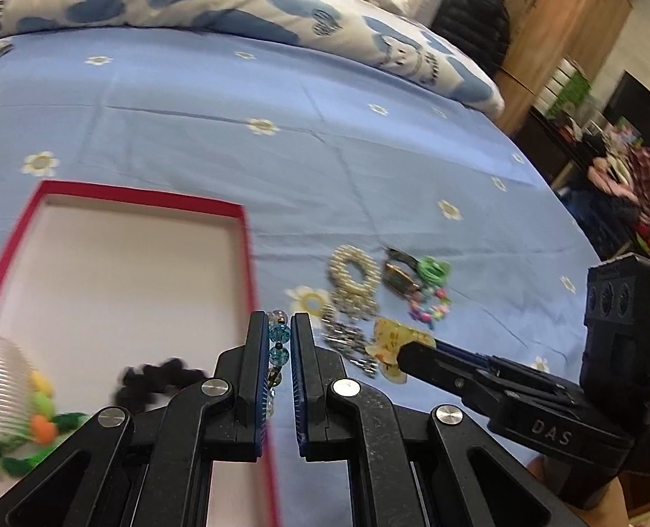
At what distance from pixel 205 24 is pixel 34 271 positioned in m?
0.734

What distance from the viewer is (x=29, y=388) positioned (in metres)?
0.141

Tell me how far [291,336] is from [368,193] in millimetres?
385

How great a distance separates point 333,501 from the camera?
200 mm

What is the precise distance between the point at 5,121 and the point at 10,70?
0.202 metres

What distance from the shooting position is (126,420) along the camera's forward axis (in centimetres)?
6.2

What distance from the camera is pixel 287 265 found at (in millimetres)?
331

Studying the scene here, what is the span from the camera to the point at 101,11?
1.553 ft

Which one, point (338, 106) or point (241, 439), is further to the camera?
point (338, 106)

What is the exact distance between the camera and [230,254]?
31.0 centimetres

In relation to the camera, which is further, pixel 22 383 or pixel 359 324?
pixel 359 324

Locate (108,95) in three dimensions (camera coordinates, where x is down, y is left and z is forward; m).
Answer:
(-0.248, 0.315, 0.379)

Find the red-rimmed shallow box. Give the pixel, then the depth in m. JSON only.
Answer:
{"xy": [141, 206], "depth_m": 0.289}

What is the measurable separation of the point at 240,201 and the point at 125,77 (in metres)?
0.336

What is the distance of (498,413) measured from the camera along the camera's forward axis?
12.8cm

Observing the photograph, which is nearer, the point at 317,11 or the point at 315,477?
the point at 315,477

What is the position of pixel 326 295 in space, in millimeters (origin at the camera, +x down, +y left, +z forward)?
(31, -2, 326)

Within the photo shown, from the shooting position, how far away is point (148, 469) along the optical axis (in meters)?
0.049
